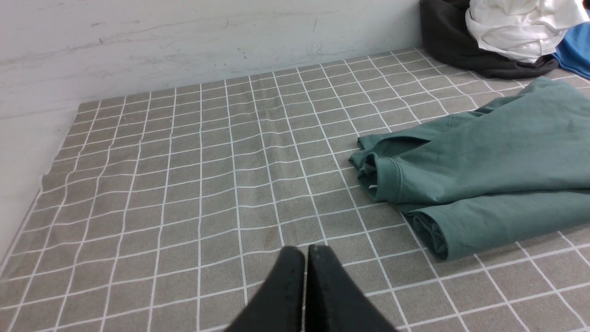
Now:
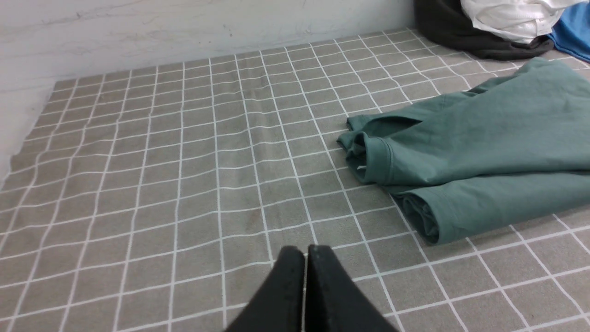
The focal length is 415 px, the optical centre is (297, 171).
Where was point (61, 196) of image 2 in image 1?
[90, 214]
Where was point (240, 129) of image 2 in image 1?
[256, 149]
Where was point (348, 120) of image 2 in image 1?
[359, 139]
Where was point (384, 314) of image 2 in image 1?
[397, 326]
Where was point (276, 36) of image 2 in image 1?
[289, 57]
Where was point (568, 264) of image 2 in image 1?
[571, 279]
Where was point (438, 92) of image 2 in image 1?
[445, 111]
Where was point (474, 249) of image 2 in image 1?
[481, 265]
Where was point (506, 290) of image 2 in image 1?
[512, 304]
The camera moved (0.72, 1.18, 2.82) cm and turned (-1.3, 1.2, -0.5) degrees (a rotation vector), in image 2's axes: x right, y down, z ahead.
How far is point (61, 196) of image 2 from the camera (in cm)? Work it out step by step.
Same point in image 1: (90, 214)
Lens distortion: small
With the camera's turn undone = (90, 214) rotated by (1.3, -1.2, 0.5) degrees = (79, 203)
Shift in x = 79 - 61 = 18 px
Pixels from centre = 79 - 297 = -218 px
Depth = (focal length · move right - pixels from centre · move ahead) / shift = (415 · 0.72 - (-218) · 2.82) / 18 = (298.8 - (-614.76)) / 18 = 913.56 / 18 = 50.8 cm
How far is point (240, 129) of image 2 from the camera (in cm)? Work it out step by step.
Same point in image 1: (256, 149)
Lens distortion: small
With the camera's turn undone = (256, 149) rotated by (1.3, -1.2, 0.5) degrees = (247, 139)
Shift in y = 139 - 129 = 10 px
Pixels from centre = 139 - 171 = -32 px
Depth = (focal length · move down - pixels from centre · move ahead) / shift = (415 · 1.18 - (-32) · 2.82) / 10 = (489.7 - (-90.24)) / 10 = 579.94 / 10 = 58.0 cm
